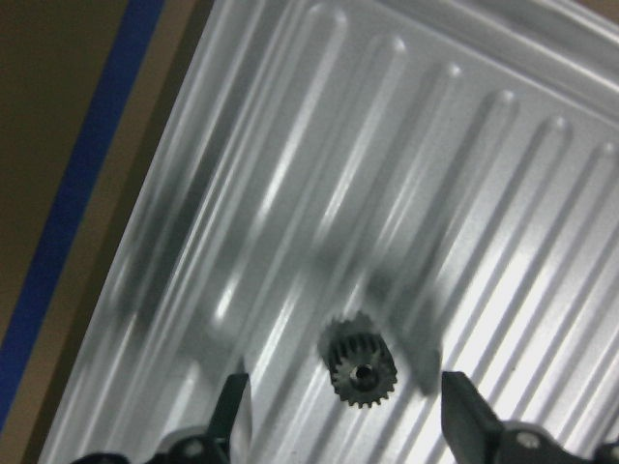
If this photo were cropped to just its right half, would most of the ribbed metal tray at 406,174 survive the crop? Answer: yes
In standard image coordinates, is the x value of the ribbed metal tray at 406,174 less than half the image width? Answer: no
